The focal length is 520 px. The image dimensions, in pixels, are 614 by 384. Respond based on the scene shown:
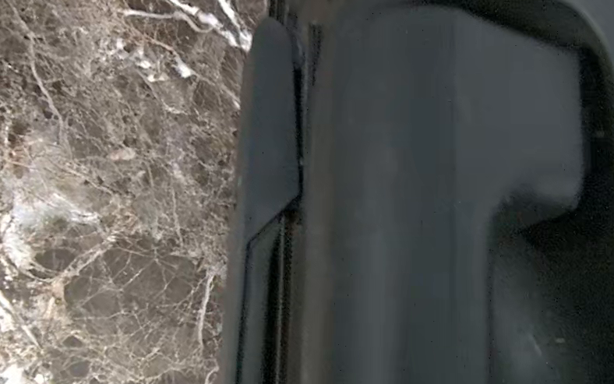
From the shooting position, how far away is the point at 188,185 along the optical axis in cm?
28.7

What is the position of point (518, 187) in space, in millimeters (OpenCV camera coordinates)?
(34, -1, 81)

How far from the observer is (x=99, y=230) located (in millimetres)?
271

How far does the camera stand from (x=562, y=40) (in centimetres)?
8.6

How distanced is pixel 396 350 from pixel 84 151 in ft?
0.79

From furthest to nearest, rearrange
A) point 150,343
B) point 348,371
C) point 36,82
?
point 36,82 → point 150,343 → point 348,371

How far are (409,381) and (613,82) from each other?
0.183ft

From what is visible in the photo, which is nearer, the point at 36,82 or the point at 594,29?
the point at 594,29

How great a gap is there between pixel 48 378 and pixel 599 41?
25.4 cm

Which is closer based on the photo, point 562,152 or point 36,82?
point 562,152

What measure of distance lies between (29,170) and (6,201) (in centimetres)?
1.7

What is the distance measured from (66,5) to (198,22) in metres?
0.06

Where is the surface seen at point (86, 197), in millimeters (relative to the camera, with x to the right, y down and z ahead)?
(-105, 4, 275)

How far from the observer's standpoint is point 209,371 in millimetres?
262

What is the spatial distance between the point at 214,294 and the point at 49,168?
96 mm

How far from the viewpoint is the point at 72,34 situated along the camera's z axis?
0.30 meters

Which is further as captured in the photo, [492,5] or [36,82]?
[36,82]

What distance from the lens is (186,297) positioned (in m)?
0.27

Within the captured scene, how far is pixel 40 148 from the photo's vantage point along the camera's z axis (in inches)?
10.91

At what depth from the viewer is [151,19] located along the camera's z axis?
0.31 metres

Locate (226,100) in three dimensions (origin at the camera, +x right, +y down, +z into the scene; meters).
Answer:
(-0.042, -0.046, 0.305)

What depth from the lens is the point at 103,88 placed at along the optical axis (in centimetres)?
29.2

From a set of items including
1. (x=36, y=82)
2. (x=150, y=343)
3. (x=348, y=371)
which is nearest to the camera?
(x=348, y=371)
